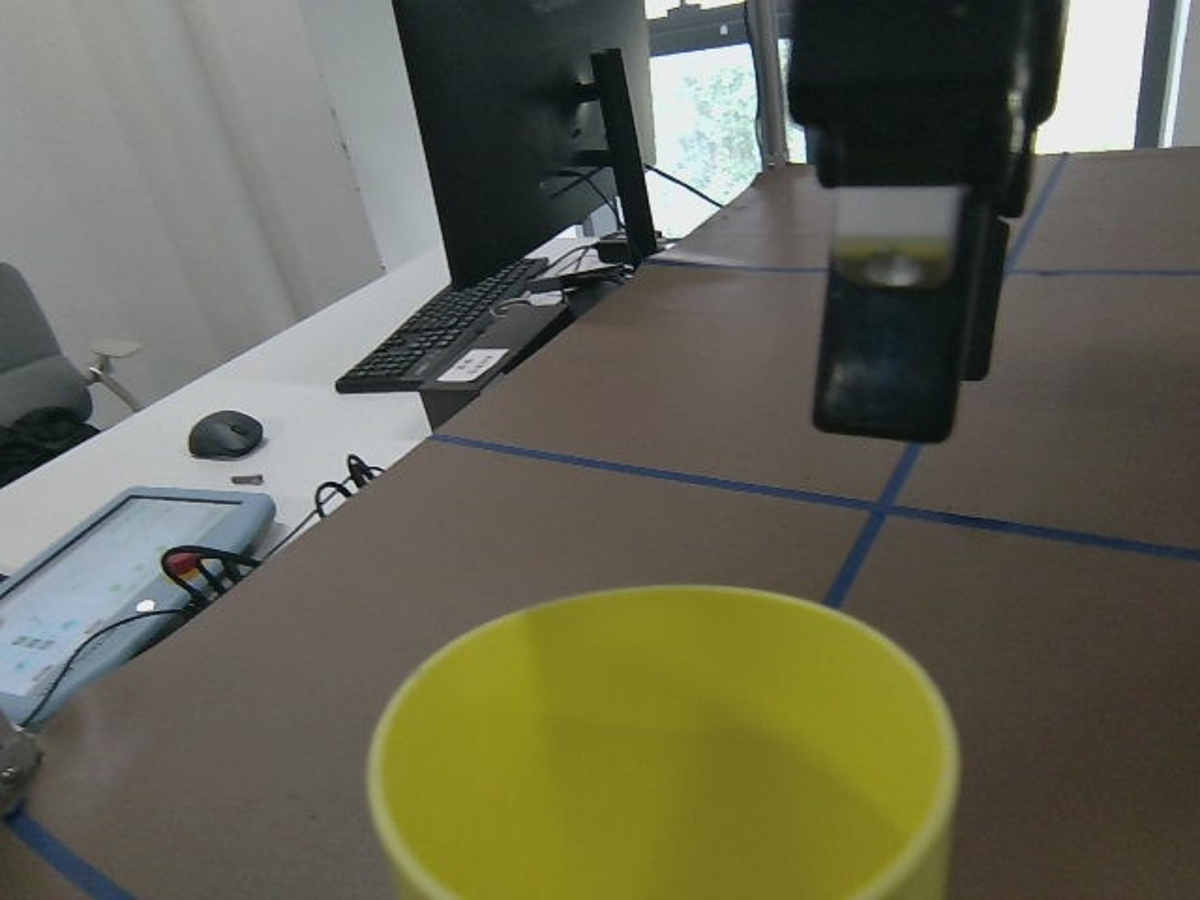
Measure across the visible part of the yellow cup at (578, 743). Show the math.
Real span ≈ 7.4 cm
Edge pixels: (372, 743), (955, 743)
Span in the image = 955 − 372 = 583 px
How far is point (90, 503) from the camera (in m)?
1.015
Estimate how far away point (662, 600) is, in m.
0.138
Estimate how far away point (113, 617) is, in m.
0.746
